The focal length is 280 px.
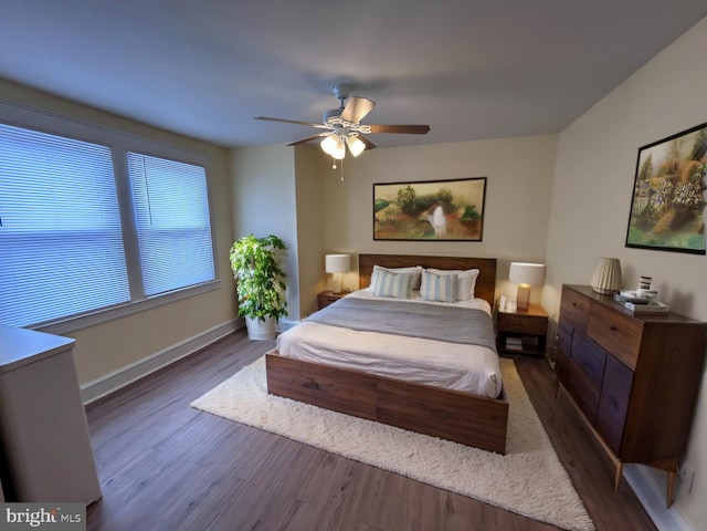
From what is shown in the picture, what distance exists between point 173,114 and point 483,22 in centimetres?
267

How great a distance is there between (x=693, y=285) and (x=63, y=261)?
426 centimetres

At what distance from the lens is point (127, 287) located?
279 centimetres

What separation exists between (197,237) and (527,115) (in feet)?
12.9

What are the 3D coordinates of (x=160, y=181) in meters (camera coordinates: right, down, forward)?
(-2.12, -0.92, 3.08)

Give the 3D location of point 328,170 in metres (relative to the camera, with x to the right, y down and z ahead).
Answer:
(-0.38, -1.45, 4.30)

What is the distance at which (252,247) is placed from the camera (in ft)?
11.8

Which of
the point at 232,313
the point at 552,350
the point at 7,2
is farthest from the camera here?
the point at 232,313

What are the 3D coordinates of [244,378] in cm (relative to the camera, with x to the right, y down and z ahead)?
(-110, 114, 282)

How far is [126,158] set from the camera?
2744 millimetres

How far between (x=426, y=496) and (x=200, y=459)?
148 centimetres

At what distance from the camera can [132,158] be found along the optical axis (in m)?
2.80

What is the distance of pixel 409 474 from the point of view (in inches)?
68.7

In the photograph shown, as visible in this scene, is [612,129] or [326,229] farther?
[326,229]

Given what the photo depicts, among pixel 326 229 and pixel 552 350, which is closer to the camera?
pixel 552 350

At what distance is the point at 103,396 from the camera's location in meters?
2.55

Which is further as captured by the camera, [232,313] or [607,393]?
[232,313]

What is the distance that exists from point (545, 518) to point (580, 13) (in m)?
2.58

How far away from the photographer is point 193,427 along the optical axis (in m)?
2.18

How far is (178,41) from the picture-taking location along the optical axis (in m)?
1.59

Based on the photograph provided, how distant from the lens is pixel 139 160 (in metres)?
2.87

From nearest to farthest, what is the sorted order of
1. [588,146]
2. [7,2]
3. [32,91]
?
[7,2]
[32,91]
[588,146]

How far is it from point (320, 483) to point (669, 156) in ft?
9.31
